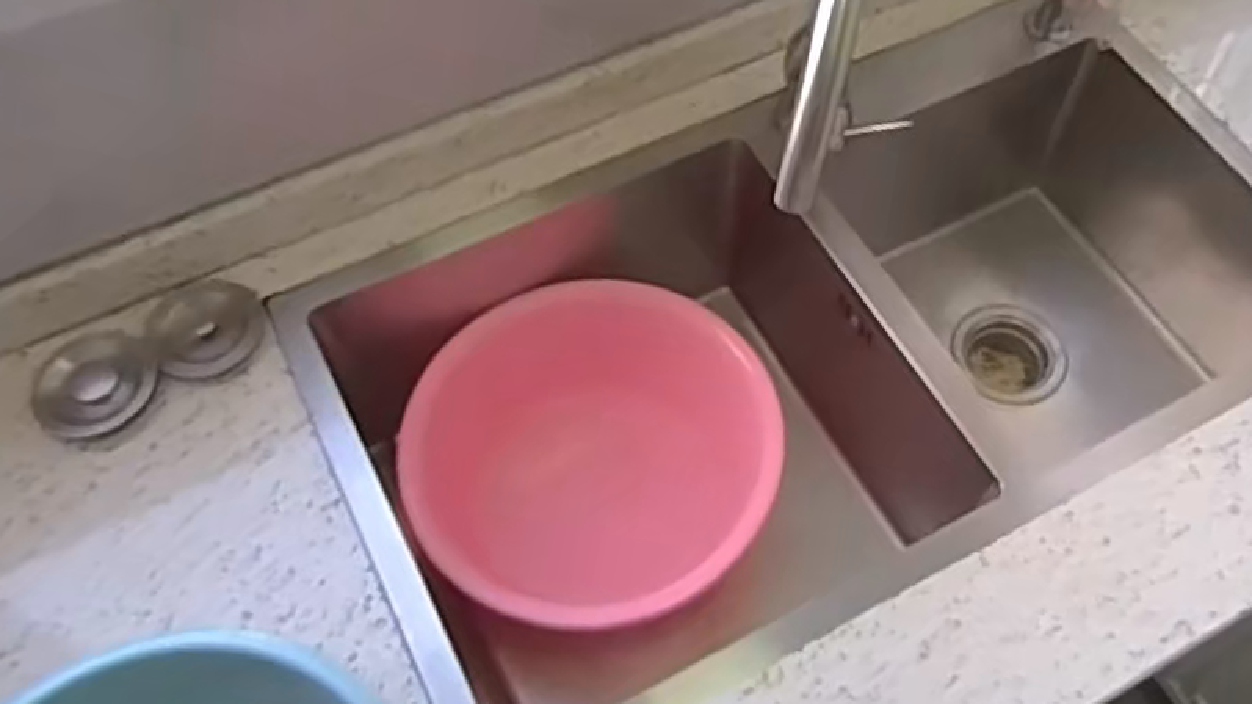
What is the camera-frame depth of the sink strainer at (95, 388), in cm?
75.6
